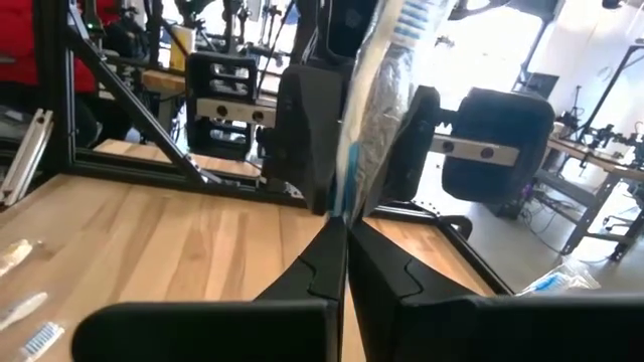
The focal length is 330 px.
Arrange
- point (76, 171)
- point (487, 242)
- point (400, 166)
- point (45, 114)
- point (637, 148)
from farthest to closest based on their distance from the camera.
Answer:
point (637, 148)
point (487, 242)
point (76, 171)
point (45, 114)
point (400, 166)

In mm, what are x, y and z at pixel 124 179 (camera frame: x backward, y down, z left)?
(-556, 4, 335)

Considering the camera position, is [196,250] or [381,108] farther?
[196,250]

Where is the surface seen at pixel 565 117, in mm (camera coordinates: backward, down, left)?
(-3309, -616, -2502)

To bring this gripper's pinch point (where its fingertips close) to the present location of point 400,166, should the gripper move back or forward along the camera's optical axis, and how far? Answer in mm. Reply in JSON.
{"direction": "forward", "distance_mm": 46}

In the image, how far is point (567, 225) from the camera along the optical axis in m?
2.81

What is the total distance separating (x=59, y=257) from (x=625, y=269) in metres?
3.76

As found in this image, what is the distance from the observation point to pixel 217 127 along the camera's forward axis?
18.5cm

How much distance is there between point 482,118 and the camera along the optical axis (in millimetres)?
166

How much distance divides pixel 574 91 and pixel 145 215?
4507 mm

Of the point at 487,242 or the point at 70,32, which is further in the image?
the point at 487,242

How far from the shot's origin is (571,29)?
3.83m

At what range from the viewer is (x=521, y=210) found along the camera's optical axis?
320.8 cm

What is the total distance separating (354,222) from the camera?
9.8 centimetres

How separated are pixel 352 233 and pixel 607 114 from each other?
4.44 meters

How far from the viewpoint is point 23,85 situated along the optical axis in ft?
4.98

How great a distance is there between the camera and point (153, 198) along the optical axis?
1.750 ft

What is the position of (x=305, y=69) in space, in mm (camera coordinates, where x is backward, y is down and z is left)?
(-146, -48, 7)

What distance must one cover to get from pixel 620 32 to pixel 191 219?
15.587ft

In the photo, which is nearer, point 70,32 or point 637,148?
point 70,32

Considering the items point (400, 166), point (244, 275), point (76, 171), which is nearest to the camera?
point (400, 166)

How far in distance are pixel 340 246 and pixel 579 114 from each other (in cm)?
448.6

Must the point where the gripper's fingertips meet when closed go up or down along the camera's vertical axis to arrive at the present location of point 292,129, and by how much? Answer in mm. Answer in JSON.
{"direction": "up", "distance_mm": 41}

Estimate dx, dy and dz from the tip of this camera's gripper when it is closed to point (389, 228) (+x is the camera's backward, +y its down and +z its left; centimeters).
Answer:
(-53.0, 8.2, -12.5)

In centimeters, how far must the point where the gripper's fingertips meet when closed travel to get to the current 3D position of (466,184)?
9.3

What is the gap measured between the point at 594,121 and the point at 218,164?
13.675 feet

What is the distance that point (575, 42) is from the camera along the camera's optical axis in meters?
3.78
